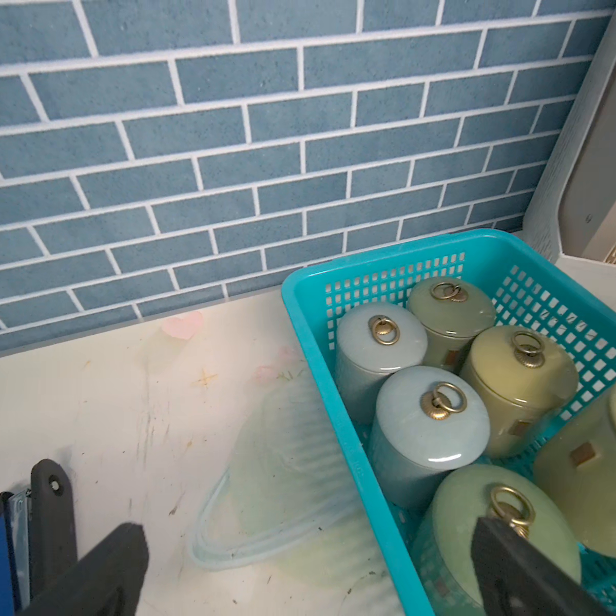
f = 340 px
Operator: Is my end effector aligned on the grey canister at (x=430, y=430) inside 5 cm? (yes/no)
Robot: No.
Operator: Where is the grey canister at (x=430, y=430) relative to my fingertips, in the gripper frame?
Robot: Right by 8.3 cm, then down by 7.5 cm, then forward by 11.8 cm.
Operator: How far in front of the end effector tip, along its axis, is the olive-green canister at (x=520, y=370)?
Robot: 15.9 cm.
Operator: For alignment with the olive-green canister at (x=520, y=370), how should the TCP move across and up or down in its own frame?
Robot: Right by 16.2 cm, then down by 5.7 cm.
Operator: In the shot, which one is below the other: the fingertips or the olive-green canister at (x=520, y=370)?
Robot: The fingertips.
